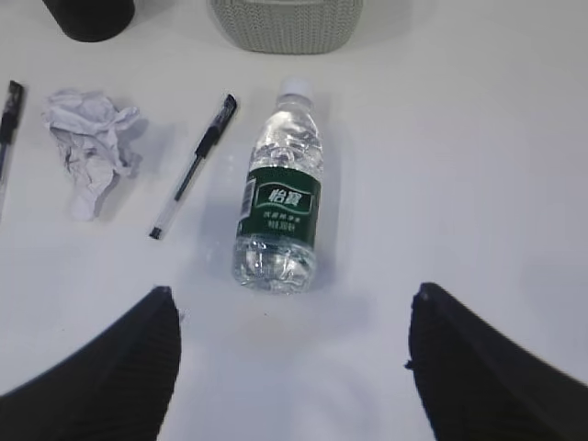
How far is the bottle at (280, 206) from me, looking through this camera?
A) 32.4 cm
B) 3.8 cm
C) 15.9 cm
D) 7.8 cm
A
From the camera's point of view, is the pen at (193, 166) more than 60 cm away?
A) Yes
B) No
B
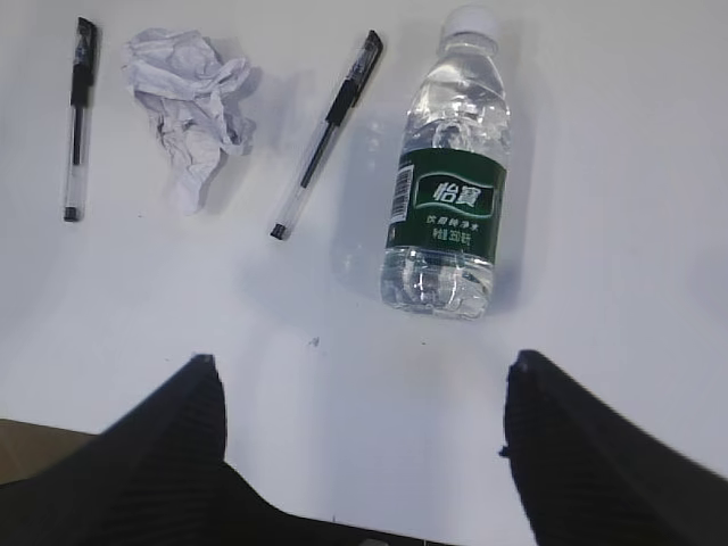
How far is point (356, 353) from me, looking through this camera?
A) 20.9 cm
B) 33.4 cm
B
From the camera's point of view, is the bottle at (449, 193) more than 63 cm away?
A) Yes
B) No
B
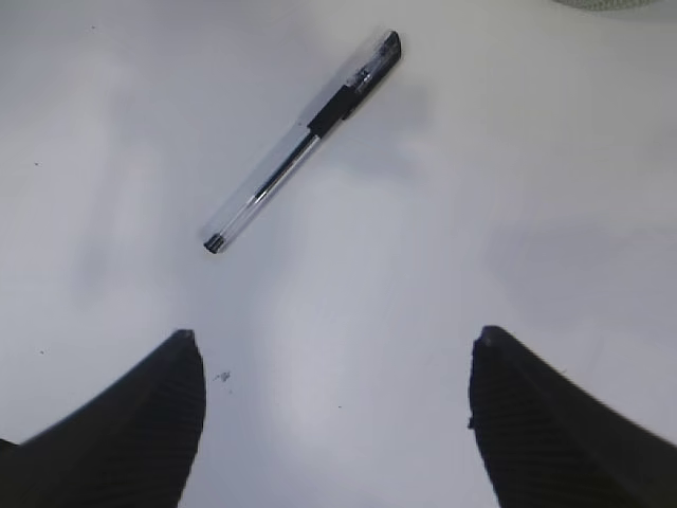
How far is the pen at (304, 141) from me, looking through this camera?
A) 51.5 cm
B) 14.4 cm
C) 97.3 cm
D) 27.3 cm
D
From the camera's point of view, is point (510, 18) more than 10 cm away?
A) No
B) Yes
B
